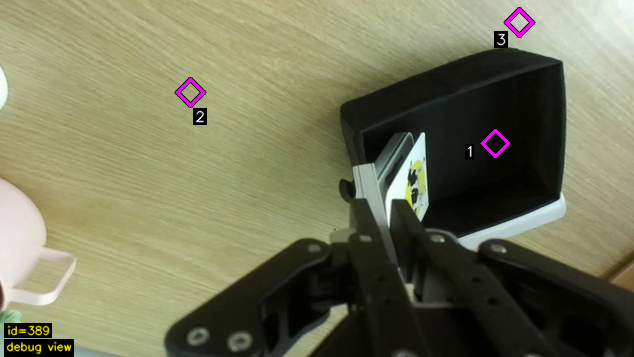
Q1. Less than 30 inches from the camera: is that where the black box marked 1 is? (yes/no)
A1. yes

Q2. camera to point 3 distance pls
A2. 12.6 inches

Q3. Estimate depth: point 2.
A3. 12.2 inches

